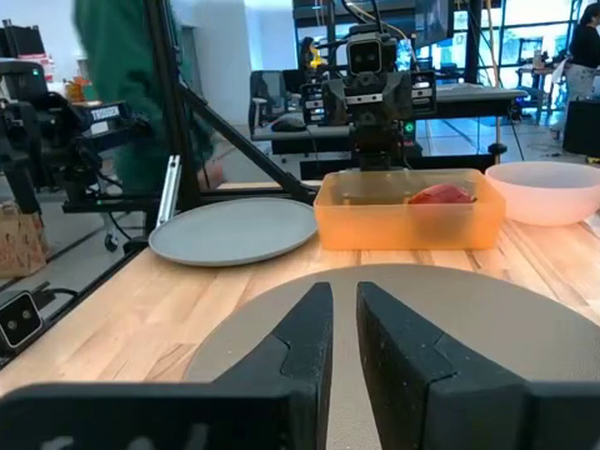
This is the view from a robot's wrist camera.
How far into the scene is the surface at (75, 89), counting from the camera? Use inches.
107.2 in, roughly.
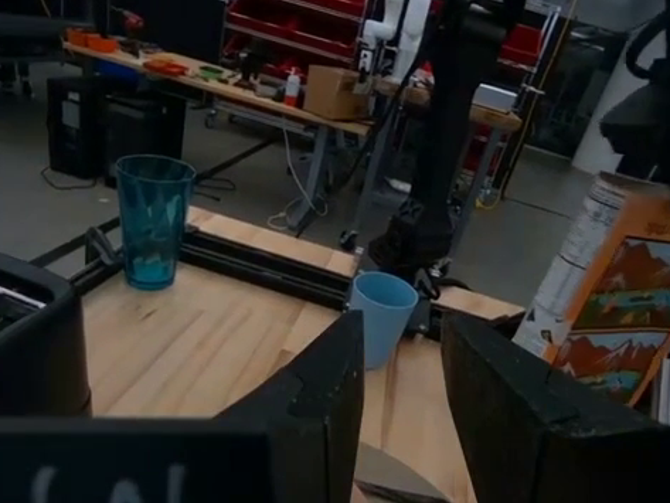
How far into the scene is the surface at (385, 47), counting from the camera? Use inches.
92.9 in, roughly.
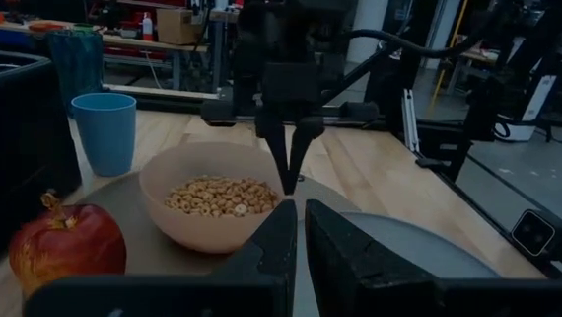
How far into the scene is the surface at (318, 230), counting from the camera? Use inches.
3.3 in, roughly.
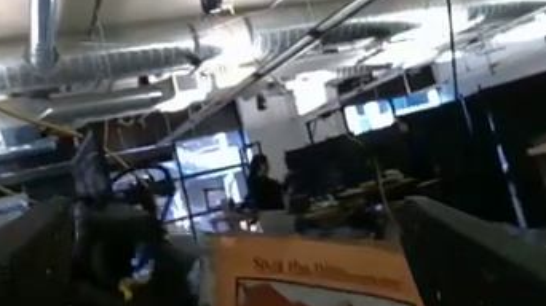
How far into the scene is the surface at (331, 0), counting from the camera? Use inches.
200.9 in, roughly.
